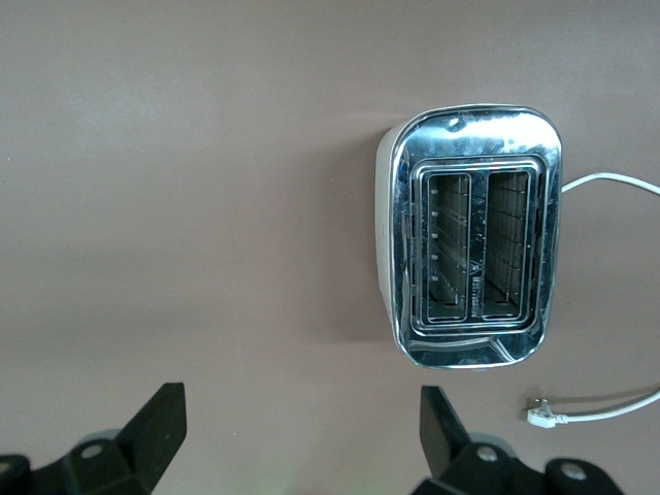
From the gripper's perspective, how far above or below its aim is the toaster?
Answer: 4.7 centimetres up
On which side, left or right, of the fingers is the toaster?
Answer: Right
how far ahead along the gripper direction is the toaster
Answer: Roughly 20.2 centimetres
